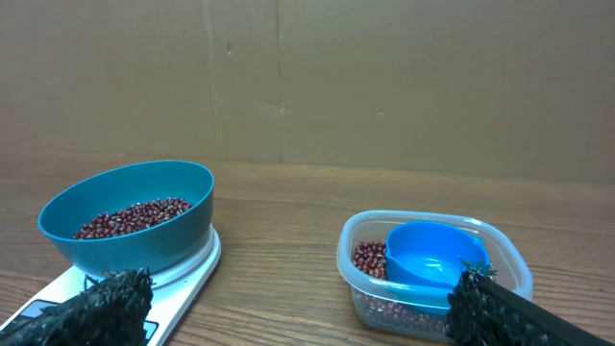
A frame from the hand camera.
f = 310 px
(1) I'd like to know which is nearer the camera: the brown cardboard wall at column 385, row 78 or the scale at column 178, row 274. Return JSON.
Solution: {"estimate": "scale"}
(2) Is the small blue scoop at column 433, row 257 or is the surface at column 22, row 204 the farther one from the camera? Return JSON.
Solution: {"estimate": "surface at column 22, row 204"}
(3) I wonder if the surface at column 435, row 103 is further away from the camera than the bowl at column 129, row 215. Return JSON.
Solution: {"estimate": true}
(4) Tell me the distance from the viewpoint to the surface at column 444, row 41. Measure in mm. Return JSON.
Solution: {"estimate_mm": 509}
